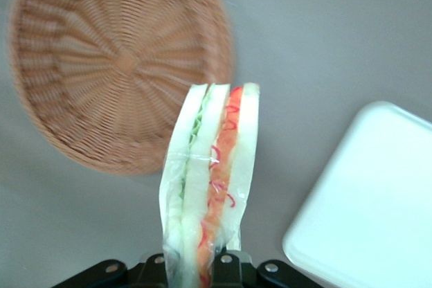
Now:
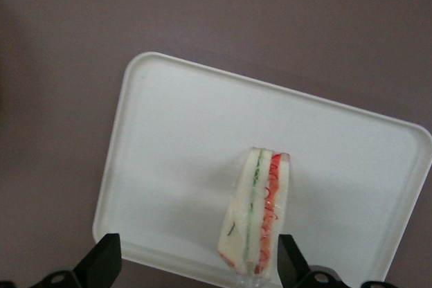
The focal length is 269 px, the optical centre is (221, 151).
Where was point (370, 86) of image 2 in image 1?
out of view
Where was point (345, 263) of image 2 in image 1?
out of view
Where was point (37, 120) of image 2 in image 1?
hidden
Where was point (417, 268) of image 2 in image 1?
out of view
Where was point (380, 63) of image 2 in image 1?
out of view
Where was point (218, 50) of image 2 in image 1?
out of view
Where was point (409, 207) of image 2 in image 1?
out of view
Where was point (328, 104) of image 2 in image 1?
out of view
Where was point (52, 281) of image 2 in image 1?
on the gripper
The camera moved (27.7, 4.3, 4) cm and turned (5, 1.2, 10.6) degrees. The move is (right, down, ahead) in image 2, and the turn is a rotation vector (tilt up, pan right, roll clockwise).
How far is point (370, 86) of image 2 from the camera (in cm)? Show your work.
Match in image 1: out of view, so can't triangulate
Depth by eye ≈ 31.8 cm
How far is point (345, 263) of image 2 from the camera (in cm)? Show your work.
Match in image 1: out of view, so can't triangulate
Depth by eye ≈ 34.8 cm
